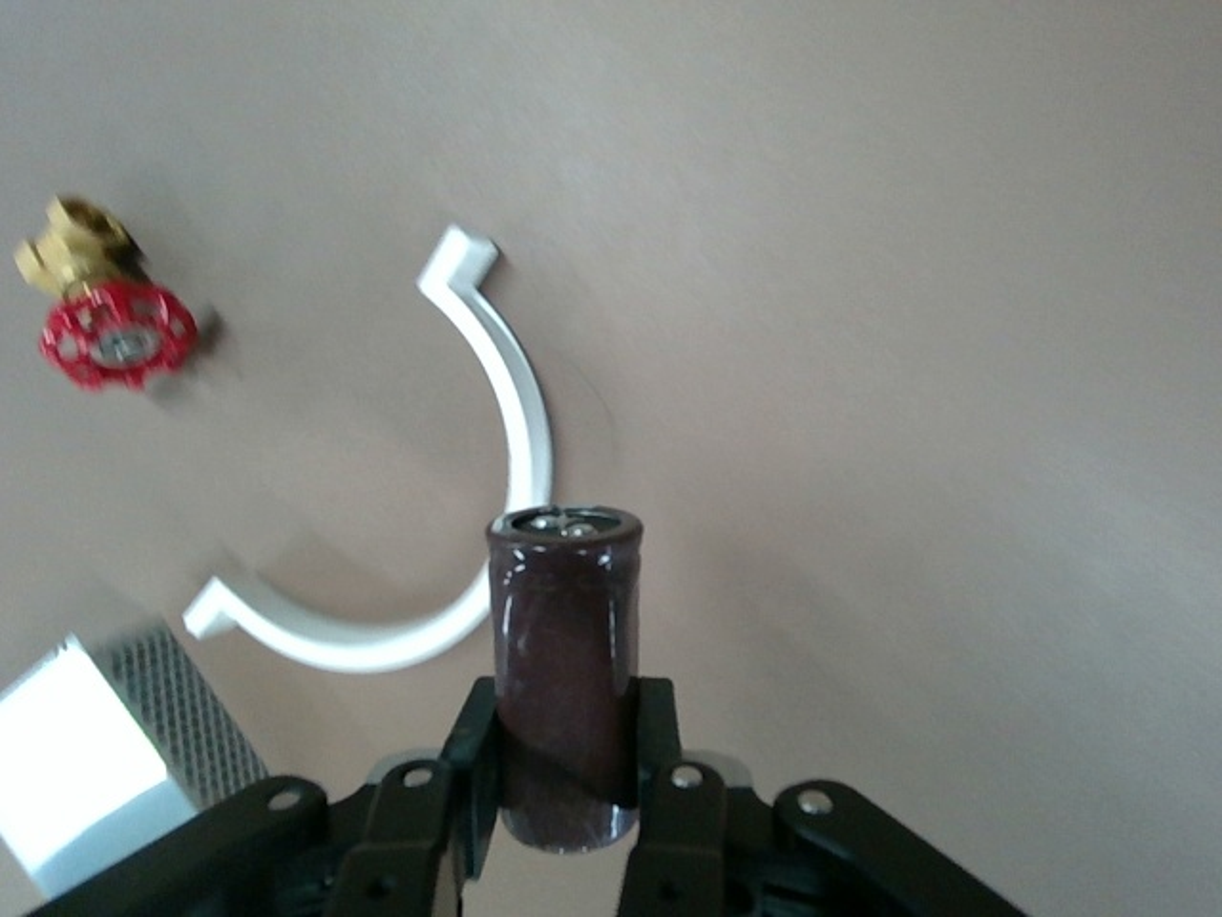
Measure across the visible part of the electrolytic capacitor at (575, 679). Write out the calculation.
True size: about 2.6 cm
Endpoints: (495, 679), (636, 679)
Size in pixels = 636 - 495 = 141 px
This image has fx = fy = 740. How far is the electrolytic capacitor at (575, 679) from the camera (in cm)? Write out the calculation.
Distance = focal length * true size / size in pixels = 740 * 2.6 / 141 = 13.6 cm
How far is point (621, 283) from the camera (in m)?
0.267
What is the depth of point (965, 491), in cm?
25.3
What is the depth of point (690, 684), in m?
0.284
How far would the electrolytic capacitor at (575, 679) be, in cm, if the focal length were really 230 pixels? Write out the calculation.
Distance = focal length * true size / size in pixels = 230 * 2.6 / 141 = 4.2 cm
